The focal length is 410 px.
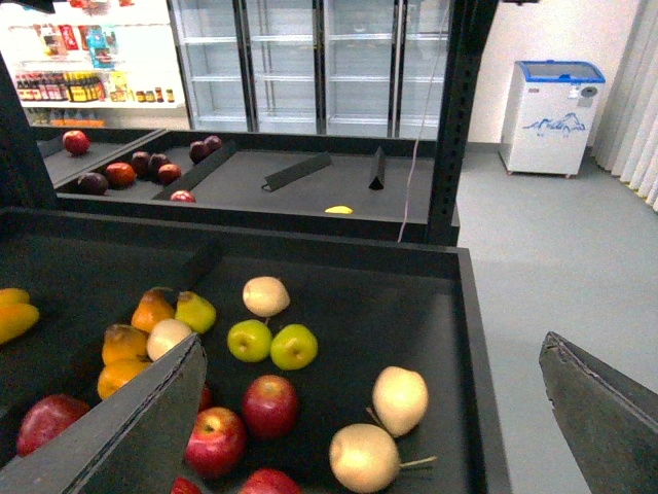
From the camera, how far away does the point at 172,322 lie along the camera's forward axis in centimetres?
69.1

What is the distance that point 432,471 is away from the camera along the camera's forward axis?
20.85 inches

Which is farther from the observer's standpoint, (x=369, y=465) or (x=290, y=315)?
(x=290, y=315)

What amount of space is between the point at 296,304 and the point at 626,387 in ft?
2.53

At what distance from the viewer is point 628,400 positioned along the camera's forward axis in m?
0.07

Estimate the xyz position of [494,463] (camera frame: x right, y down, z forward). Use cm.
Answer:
(19.4, 24.9, 47.8)

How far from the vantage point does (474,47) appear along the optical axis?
73.5 cm

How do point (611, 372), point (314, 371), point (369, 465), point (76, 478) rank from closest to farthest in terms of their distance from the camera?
1. point (76, 478)
2. point (611, 372)
3. point (369, 465)
4. point (314, 371)

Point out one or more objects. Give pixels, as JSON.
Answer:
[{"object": "white chest freezer", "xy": [555, 103]}, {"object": "plain grey floor", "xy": [555, 237]}]

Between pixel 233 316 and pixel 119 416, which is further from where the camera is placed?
pixel 233 316

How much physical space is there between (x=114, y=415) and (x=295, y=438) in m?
0.55

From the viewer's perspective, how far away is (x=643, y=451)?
0.233 ft

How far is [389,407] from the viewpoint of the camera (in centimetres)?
56.5

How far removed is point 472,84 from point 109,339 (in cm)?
79.3

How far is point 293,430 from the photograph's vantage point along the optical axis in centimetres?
58.5

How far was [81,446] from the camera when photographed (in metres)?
0.07

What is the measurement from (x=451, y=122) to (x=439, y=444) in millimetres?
599

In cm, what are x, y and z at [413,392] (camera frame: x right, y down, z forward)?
(11.8, 19.6, 57.1)
